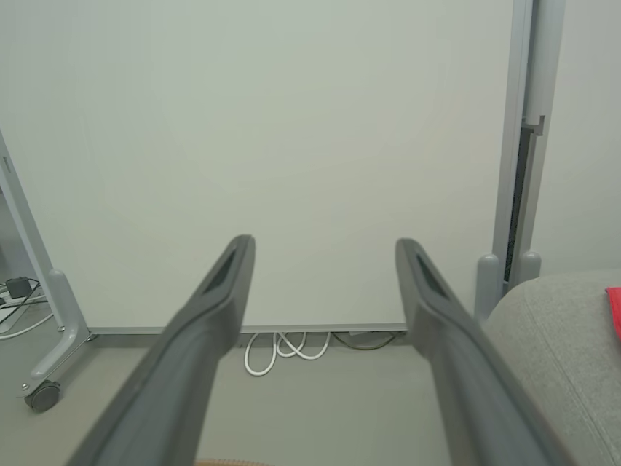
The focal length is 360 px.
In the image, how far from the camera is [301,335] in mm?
889

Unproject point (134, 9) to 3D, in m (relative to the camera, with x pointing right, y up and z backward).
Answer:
(-0.289, 0.368, -0.582)

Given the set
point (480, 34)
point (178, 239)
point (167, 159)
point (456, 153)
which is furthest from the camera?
point (178, 239)

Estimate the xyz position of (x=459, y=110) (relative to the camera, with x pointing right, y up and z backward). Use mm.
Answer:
(249, 206, -579)

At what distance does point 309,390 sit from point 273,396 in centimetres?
7.3

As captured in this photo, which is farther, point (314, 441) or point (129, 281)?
point (129, 281)

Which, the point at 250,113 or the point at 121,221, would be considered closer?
the point at 250,113

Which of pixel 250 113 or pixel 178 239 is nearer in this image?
pixel 250 113

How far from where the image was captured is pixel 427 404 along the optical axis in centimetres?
66.4

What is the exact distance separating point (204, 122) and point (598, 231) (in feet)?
2.477

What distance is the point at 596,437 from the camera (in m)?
0.241

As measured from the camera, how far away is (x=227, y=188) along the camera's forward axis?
0.690 meters

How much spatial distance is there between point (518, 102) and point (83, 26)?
74.3 cm

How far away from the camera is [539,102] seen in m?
0.559

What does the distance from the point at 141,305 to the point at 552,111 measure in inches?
35.98

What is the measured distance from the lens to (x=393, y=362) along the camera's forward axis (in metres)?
0.775

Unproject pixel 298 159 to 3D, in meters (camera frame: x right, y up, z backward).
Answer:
(-0.021, 0.133, -0.649)

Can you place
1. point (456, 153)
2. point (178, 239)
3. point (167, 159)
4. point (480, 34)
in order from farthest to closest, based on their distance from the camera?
1. point (178, 239)
2. point (167, 159)
3. point (456, 153)
4. point (480, 34)

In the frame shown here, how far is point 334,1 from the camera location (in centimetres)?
54.0

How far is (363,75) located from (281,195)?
25.8 cm

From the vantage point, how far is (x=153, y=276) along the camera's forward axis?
2.619 feet

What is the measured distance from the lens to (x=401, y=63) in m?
0.562

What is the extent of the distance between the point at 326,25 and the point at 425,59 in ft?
0.546
